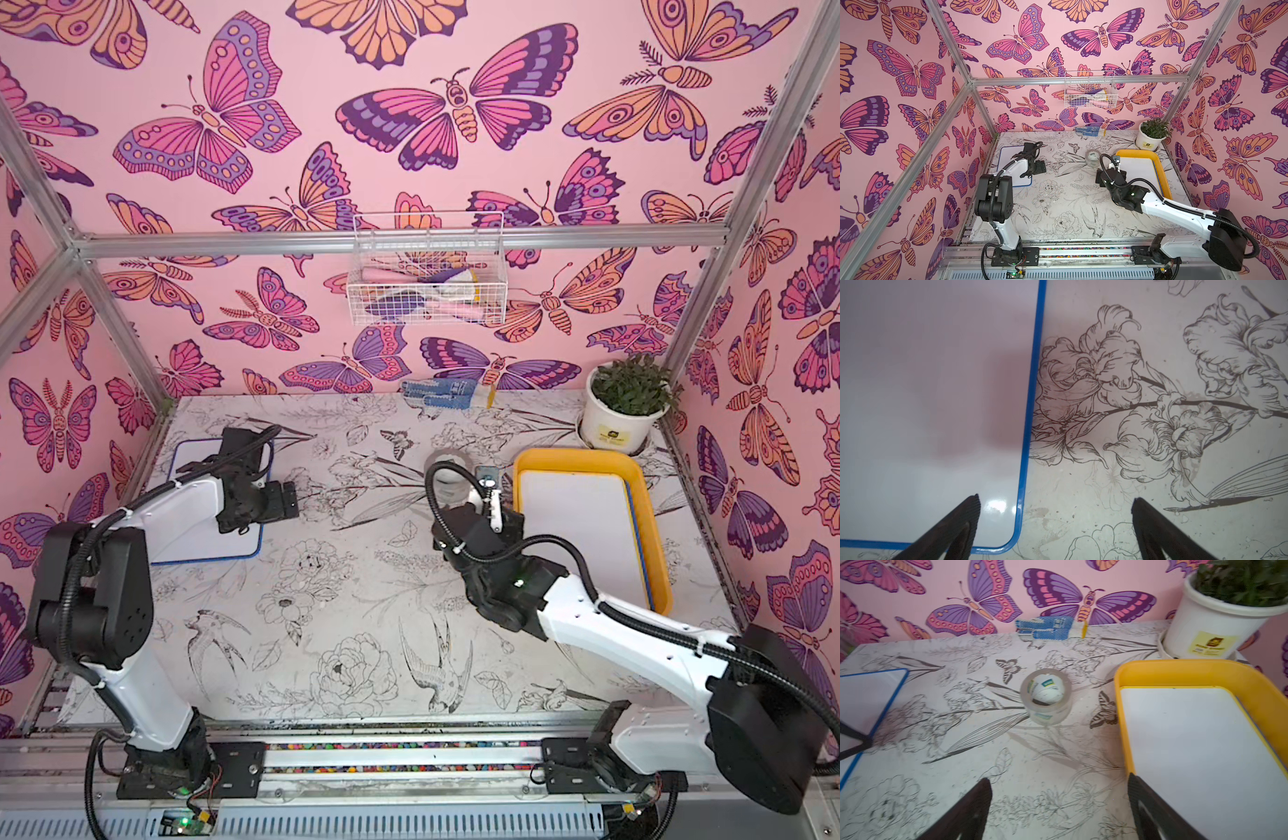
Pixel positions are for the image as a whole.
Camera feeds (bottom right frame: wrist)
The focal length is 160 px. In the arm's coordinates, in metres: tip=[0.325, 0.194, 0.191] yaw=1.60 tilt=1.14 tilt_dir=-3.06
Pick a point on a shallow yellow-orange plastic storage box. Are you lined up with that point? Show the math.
Shallow yellow-orange plastic storage box: pixel (1179, 672)
Spot straight below the gripper: (1073, 813)
Offset right in the image ≈ 0.216 m
Offset up in the image ≈ 0.207 m
Image right, in the arm's axes = (cos(yaw), sin(yaw)) = (cos(1.60), sin(1.60)) = (-0.029, 1.000)
Image up, in the arm's axes = (-sin(yaw), cos(yaw)) = (-1.000, -0.029)
Move = offset right × image right + offset up × image up = 0.216 × (-0.029, 1.000) + 0.207 × (-1.000, -0.029) = (-0.213, 0.210) m
Goal = tip + move = (0.325, 0.194) + (-0.213, 0.210) = (0.112, 0.404) m
Length of the move = √((-0.213)² + 0.210²) = 0.299 m
Lined up (within 0.02 m)? 0.299 ≥ 0.02, so no
